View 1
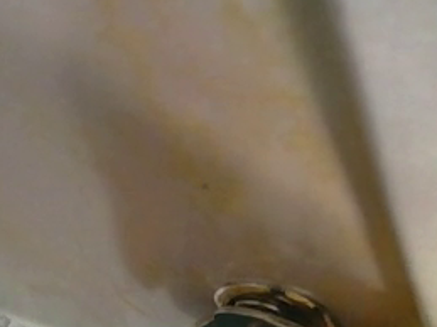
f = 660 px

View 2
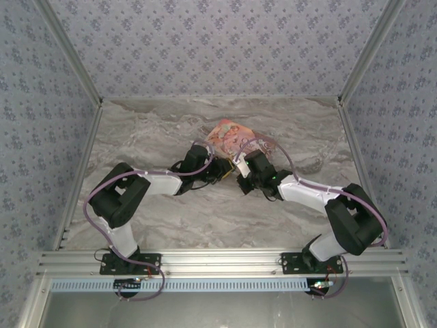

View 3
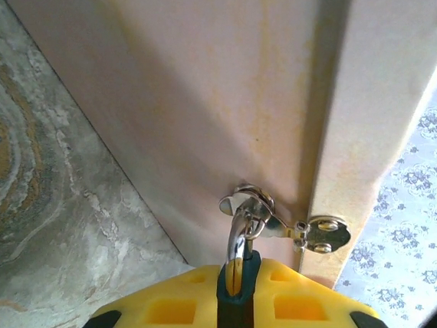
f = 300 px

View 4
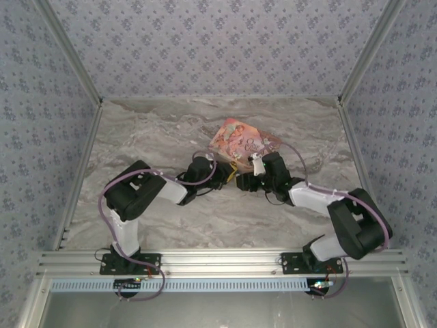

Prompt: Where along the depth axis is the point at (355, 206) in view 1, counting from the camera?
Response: 6.2 cm.

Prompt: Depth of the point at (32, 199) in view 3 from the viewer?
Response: 8.5 cm.

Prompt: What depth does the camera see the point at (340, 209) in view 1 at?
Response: 6.2 cm.

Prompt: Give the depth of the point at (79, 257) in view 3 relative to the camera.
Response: 10.6 cm.

